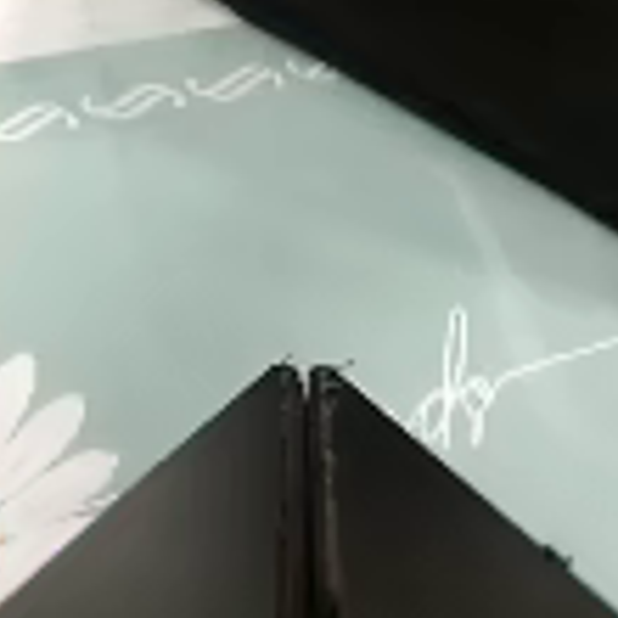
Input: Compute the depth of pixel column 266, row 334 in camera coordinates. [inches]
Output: Roughly 16.8 inches.
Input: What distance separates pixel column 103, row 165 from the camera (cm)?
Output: It's roughly 40.8 centimetres from the lens.
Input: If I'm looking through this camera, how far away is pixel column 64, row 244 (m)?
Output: Looks like 0.402 metres.
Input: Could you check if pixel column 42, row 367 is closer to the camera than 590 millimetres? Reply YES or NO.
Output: YES
